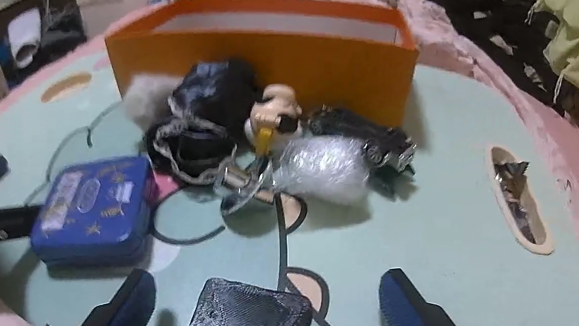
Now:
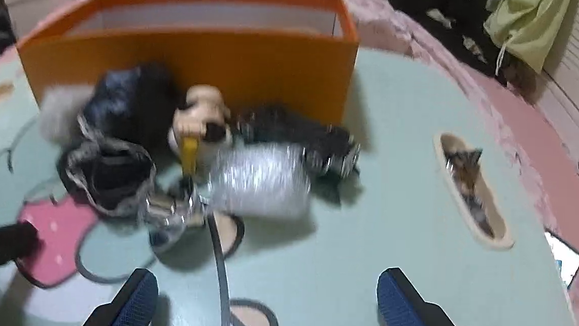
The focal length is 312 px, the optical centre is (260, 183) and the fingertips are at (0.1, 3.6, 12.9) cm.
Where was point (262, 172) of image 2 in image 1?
[328, 157]
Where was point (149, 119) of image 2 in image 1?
[231, 107]
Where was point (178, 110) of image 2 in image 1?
[256, 103]
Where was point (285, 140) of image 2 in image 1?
[349, 135]
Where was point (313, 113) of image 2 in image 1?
[375, 116]
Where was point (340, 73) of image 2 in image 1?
[400, 81]
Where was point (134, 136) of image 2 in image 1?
[218, 119]
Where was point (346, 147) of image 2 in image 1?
[403, 145]
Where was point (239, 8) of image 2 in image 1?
[311, 18]
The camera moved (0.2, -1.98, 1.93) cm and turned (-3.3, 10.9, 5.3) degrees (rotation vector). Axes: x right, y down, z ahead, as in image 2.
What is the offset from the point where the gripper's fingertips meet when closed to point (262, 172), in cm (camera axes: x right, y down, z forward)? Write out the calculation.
Same point in image 1: (328, 157)
Lens distortion: small
Corrected for the turn = (328, 157) rotated by (3.3, -10.9, -5.3) degrees = (264, 136)
Shift in y = 136 − 172 = -36 px
Pixels from centre = 136 − 183 = -47 px
Depth = (focal length × move down − pixels from centre × move ahead) / shift = (312 × (-1.98) − (-47) × 1.93) / (-36) = (-617.76 − (-90.71)) / (-36) = -527.05 / (-36) = 14.6 cm
Right of the camera = (x − centre x) × depth / focal length = (262 − 260) × 14.6 / 312 = 0.1 cm
Down from the camera = (y − centre y) × depth / focal length = (172 − 183) × 14.6 / 312 = -0.5 cm
From the fingertips = (right, down, depth) − fingertips = (0.1, -0.5, 14.6) − (0.1, 3.6, 12.9) = (0.0, -4.1, 1.7) cm
Is that point where the fingertips would close? no
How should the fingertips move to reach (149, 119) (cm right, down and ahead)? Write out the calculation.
Same point in image 1: (231, 107)
Lens distortion: small
Corrected for the turn = (231, 107) rotated by (3.3, -10.9, -5.3) degrees = (160, 90)
Shift in y = 90 − 119 = -29 px
Pixels from centre = 90 − 183 = -93 px
Depth = (focal length × move down − pixels from centre × move ahead) / shift = (312 × (-1.98) − (-93) × 1.93) / (-29) = (-617.76 − (-179.49)) / (-29) = -438.27 / (-29) = 15.1 cm
Right of the camera ≈ -5.7 cm
Down from the camera ≈ -3.3 cm
From the fingertips = (right, down, depth) − fingertips = (-5.7, -3.3, 15.1) − (0.1, 3.6, 12.9) = (-5.8, -6.9, 2.2) cm
Is that point where the fingertips would close? no
